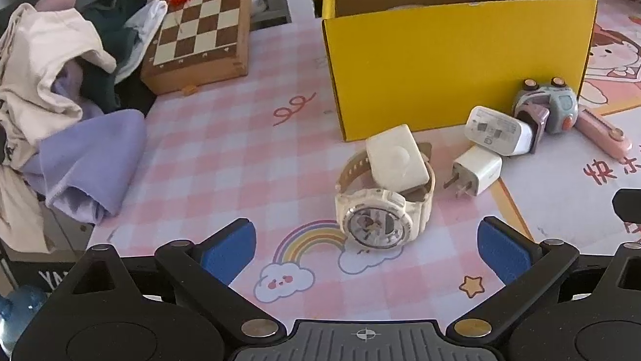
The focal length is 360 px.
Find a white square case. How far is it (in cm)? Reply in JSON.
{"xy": [397, 159], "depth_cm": 23.2}
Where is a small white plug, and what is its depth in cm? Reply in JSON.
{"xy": [476, 170], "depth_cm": 25.3}
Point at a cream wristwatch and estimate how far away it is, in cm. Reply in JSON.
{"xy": [379, 217], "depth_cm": 22.0}
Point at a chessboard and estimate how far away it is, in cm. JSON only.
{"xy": [204, 14], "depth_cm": 44.7}
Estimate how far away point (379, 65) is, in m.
0.282
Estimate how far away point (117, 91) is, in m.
0.388
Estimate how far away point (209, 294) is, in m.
0.069
